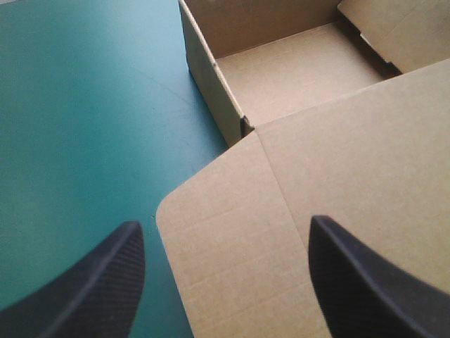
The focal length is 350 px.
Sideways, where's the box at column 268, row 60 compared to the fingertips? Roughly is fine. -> 2 inches right.
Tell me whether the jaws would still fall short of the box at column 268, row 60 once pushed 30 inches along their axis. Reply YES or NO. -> NO.
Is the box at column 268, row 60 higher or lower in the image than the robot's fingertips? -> Higher.
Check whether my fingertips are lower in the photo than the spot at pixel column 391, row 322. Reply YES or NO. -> NO.
